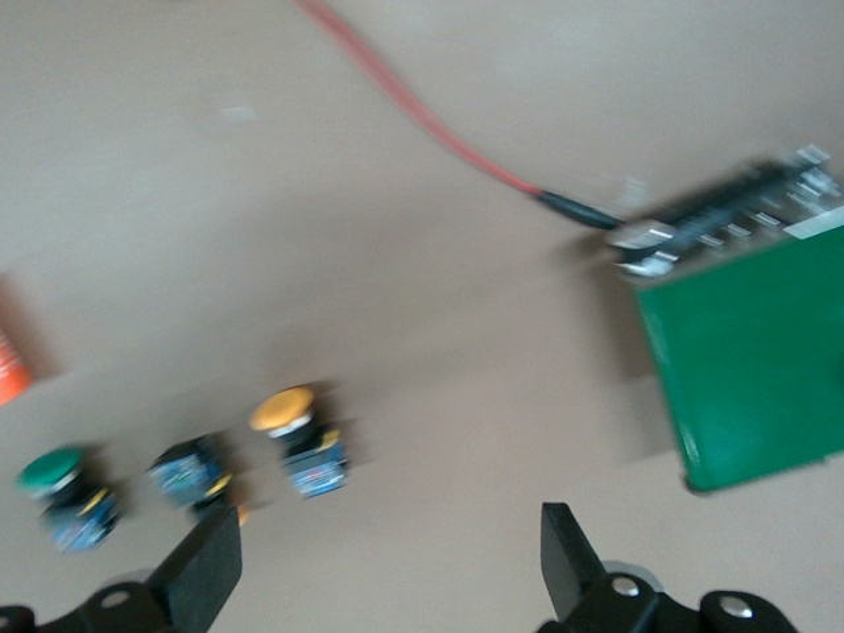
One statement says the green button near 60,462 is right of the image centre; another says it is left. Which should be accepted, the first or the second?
the second
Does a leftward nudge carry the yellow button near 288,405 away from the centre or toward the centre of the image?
away from the centre
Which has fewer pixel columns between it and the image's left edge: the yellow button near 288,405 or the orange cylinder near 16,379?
the orange cylinder
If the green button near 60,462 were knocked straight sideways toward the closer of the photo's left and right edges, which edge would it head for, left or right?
left
